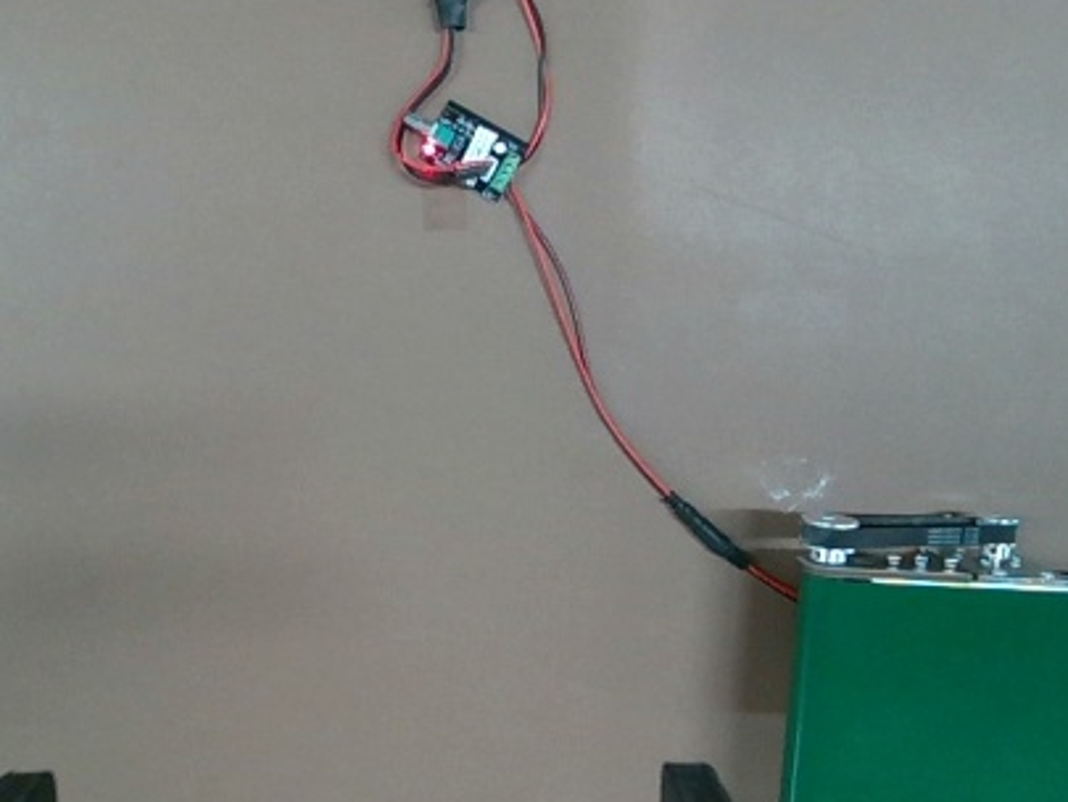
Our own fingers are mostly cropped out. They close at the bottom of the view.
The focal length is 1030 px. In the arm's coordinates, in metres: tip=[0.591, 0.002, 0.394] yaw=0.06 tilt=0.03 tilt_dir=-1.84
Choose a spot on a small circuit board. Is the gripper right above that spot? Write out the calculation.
Small circuit board: at (468, 156)
Going straight down, the gripper lands at: (420, 429)
Gap right in the picture ≈ 0.028 m
Gap up in the picture ≈ 0.146 m
Picture right, in the arm's axes = (cos(yaw), sin(yaw)) = (cos(0.06), sin(0.06)) = (0.998, 0.060)
Picture up, in the arm's axes = (-sin(yaw), cos(yaw)) = (-0.060, 0.998)
Move = gap right * picture right + gap up * picture up = 0.028 * (0.998, 0.060) + 0.146 * (-0.060, 0.998) = (0.019, 0.147) m
Target = tip + move = (0.591, 0.002) + (0.019, 0.147) = (0.610, 0.149) m
Distance to move = sqrt(0.019^2 + 0.147^2) = 0.148 m
Lined up (within 0.02 m)? 0.148 >= 0.02, so no
